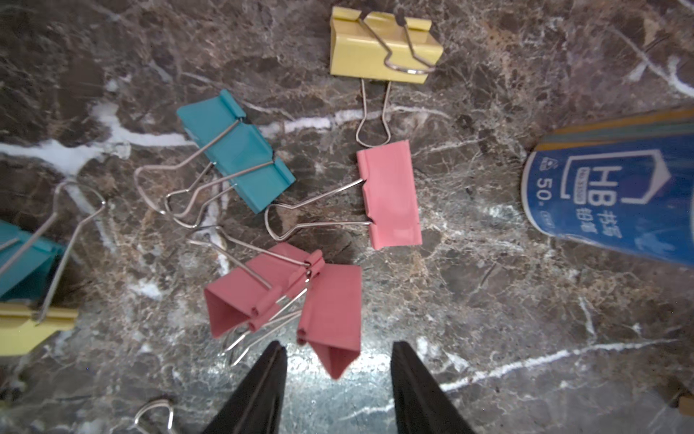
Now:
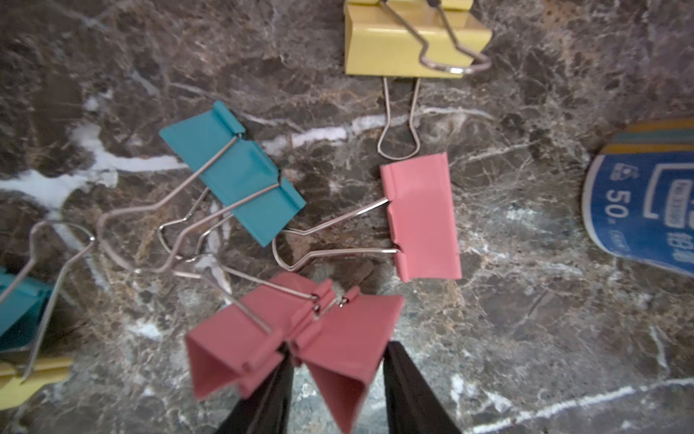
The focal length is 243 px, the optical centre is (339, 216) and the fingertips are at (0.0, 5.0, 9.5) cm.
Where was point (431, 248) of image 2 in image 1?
[398, 220]
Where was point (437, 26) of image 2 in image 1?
[402, 41]
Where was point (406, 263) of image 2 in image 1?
[377, 232]
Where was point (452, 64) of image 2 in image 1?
[409, 67]
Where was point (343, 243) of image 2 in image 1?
[325, 217]
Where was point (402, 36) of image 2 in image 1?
[374, 46]
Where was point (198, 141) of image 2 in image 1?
[206, 122]
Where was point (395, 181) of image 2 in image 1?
[368, 163]
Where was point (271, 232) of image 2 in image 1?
[265, 201]
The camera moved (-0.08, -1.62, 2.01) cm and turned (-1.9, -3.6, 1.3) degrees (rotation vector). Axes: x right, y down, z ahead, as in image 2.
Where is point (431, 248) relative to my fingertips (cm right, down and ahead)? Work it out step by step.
Same point in image 1: (398, 220)
Lens distortion: small
Without the rotation = (398, 220) rotated by (1.9, 3.6, -1.3) degrees = (414, 210)
Parallax in y = 210 − 248 = -38 px
Pixels from centre = 210 − 216 = -6 px
Depth = (focal length × move down − pixels from centre × move ahead) / parallax = (243 × (-1.62) − (-6) × 2.01) / (-38) = (-393.66 − (-12.06)) / (-38) = -381.6 / (-38) = 10.0 cm
Right of the camera = (x − centre x) × depth / focal length = (431 − 339) × 10.0 / 243 = 3.8 cm
Down from the camera = (y − centre y) × depth / focal length = (248 − 216) × 10.0 / 243 = 1.3 cm
Offset = (right, down, depth) − fingertips = (3.8, 1.3, 10.0) − (0.0, 5.0, 9.5) = (3.8, -3.7, 0.5) cm
Would the fingertips close on that exact spot? no
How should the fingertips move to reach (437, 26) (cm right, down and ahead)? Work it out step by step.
Same point in image 1: (402, 41)
Lens distortion: small, but non-square pixels can throw off triangulation
Depth ≈ 8.5 cm
Right of the camera ≈ 3.4 cm
Down from the camera ≈ -6.2 cm
Offset = (right, down, depth) − fingertips = (3.4, -6.2, 8.5) − (0.0, 5.0, 9.5) = (3.4, -11.2, -1.0) cm
Would the fingertips close on that exact spot? no
